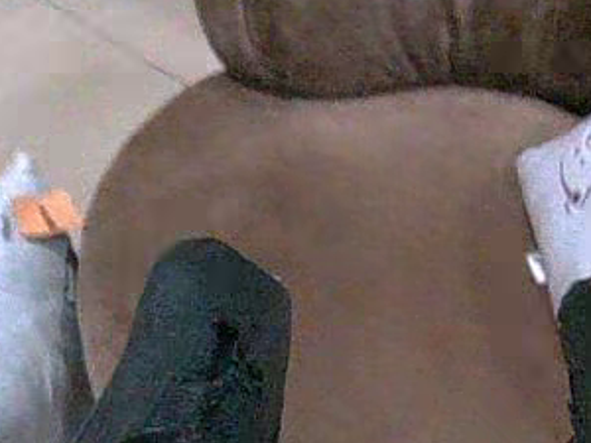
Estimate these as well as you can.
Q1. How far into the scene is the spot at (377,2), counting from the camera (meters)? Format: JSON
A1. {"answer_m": 0.677}

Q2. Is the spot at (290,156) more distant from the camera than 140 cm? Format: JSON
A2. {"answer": false}

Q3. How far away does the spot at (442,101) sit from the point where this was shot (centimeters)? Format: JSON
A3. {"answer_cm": 72.4}

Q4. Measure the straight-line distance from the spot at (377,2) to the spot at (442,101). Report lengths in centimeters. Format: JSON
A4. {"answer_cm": 11.0}

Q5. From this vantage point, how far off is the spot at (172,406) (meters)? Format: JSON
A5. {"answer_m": 0.068}

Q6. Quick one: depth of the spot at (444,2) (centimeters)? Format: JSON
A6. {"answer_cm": 68.7}

